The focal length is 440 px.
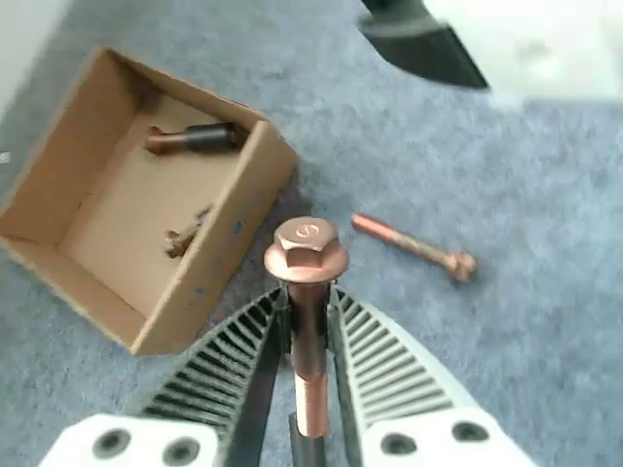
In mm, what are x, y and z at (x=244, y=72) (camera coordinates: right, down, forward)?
(-49, -118, 323)

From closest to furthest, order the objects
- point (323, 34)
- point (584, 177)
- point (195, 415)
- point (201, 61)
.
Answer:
point (195, 415)
point (584, 177)
point (323, 34)
point (201, 61)

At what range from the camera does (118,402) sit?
0.293 m

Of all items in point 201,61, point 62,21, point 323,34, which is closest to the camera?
point 323,34

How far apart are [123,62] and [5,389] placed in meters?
0.255

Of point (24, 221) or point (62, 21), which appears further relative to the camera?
point (62, 21)

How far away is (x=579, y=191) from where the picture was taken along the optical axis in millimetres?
238

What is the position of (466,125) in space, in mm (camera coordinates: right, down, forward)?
(93, -64, 264)

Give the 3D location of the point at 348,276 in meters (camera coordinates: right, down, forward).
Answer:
(0.023, 0.026, 0.265)

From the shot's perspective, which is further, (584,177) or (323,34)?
(323,34)

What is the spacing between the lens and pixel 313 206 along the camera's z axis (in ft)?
0.930

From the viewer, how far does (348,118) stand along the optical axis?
28.9 cm

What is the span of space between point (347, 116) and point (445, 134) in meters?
0.064

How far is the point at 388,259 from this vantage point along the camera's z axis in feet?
0.855

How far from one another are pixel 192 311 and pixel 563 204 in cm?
22.3

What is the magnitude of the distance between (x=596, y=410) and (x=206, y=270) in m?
0.217

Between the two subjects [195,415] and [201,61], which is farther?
[201,61]

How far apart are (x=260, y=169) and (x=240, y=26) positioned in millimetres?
137

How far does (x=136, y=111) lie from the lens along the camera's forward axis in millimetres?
345

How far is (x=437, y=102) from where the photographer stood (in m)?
0.273

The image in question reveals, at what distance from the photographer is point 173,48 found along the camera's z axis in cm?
34.9

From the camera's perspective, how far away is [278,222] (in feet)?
0.947
